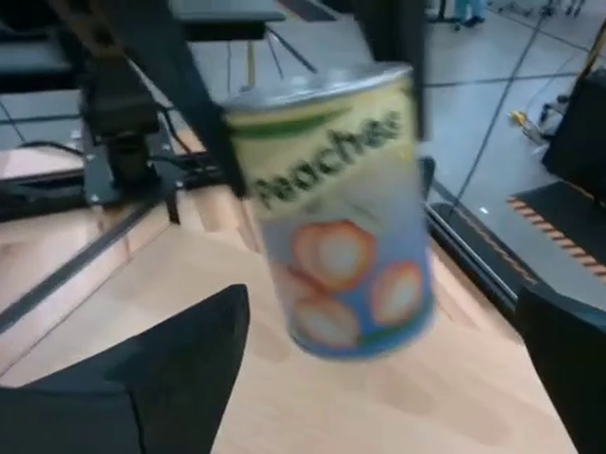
From the end effector fingertips to the can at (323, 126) it is 5.0 cm.
